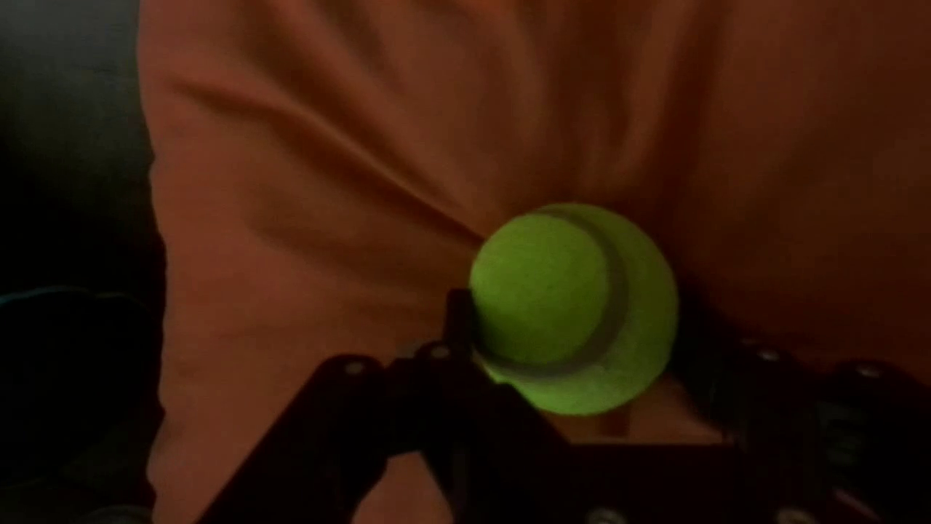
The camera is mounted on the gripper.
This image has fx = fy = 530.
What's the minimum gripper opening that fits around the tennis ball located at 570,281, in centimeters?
Probably around 5.4 cm.
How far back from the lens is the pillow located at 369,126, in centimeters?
Approximately 17.4 cm.
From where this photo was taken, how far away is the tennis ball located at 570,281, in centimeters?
13.9 cm.
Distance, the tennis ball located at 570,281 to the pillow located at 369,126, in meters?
roughly 0.085 m
